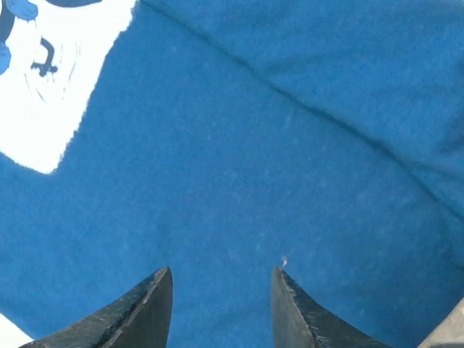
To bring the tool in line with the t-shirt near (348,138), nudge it right.
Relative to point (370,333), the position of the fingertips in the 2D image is higher.
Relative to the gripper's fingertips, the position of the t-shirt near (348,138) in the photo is higher.
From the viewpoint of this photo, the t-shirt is 22.4 cm away.
